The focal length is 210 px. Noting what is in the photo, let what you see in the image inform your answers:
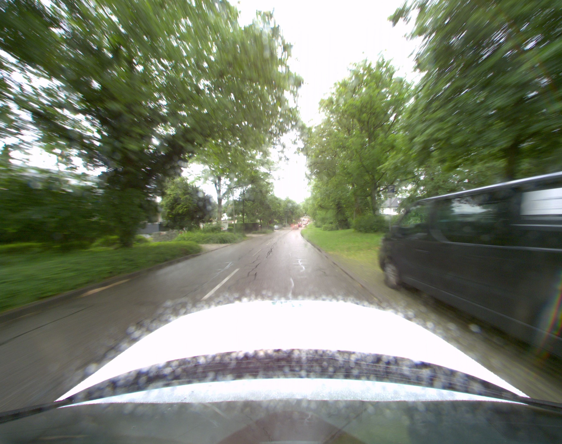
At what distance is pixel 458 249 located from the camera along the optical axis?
2793 mm

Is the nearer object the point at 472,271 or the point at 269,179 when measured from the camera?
the point at 472,271

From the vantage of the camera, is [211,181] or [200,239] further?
[211,181]

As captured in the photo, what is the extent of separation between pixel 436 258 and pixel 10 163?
14224 millimetres

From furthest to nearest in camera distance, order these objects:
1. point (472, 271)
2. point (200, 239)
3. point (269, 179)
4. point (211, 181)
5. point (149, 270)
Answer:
point (211, 181) > point (269, 179) > point (200, 239) > point (149, 270) > point (472, 271)

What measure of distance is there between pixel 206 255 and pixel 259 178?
1459cm

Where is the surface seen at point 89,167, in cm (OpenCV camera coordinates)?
(-896, -242, 965)

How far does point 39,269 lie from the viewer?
525cm

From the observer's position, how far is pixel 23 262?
5.85 m

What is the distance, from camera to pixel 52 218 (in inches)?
266

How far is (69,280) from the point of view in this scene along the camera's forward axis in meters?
5.27

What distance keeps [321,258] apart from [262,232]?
3793cm

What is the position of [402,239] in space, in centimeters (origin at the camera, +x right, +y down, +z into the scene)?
(238, 38, 425)

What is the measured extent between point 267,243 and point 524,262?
1645cm

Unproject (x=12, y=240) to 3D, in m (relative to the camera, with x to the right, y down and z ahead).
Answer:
(-13.57, 0.95, 10.46)

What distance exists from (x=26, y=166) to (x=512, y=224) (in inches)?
622

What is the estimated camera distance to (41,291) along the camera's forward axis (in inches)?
182

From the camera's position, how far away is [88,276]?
229 inches

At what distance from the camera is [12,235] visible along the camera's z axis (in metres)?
10.5

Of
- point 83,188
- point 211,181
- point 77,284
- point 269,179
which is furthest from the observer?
point 211,181

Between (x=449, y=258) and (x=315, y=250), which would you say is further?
(x=315, y=250)

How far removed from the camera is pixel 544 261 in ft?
6.06

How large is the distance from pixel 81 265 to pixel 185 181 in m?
20.2
